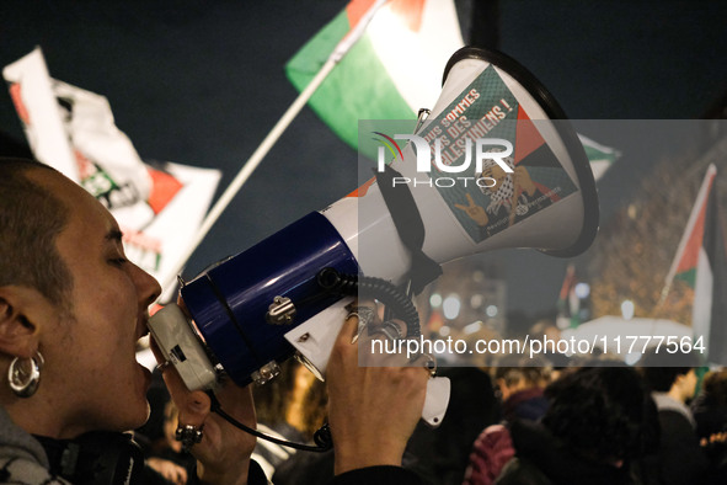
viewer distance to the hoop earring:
48 centimeters.
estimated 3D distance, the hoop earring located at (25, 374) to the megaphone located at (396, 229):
26 centimeters.
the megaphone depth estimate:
56 centimeters.
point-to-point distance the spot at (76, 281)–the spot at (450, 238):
26 centimeters.
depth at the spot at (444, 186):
56 centimeters.
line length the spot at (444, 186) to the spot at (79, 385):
28 centimeters.
